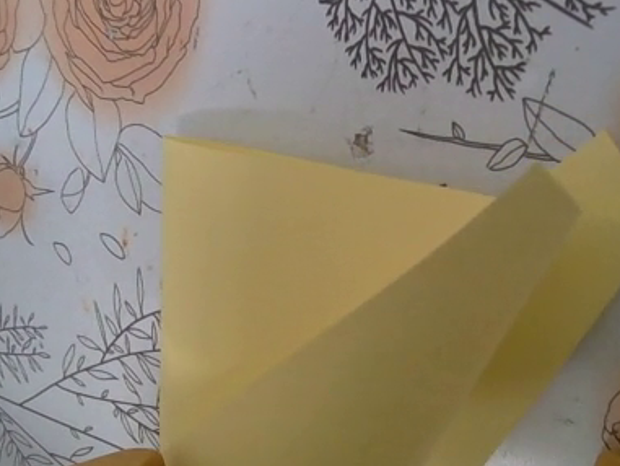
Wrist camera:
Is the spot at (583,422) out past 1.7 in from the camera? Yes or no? yes
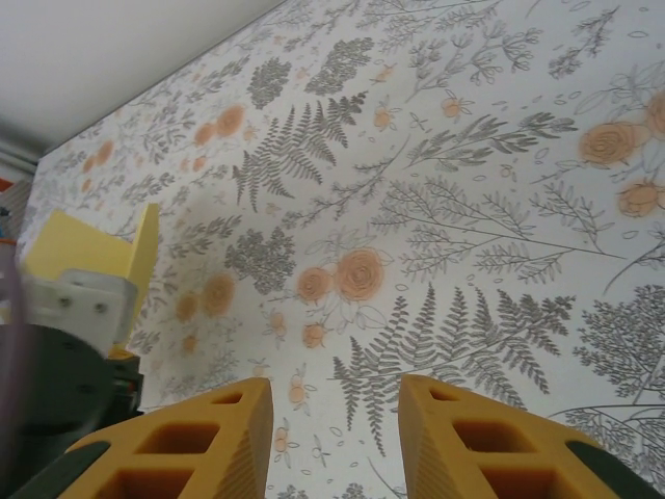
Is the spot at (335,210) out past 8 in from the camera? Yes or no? yes
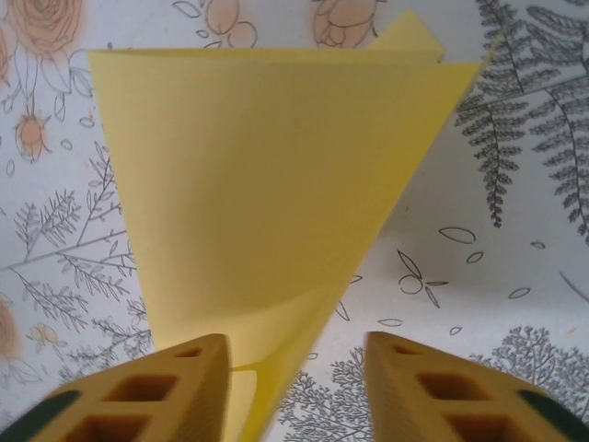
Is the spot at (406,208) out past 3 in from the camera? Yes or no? yes
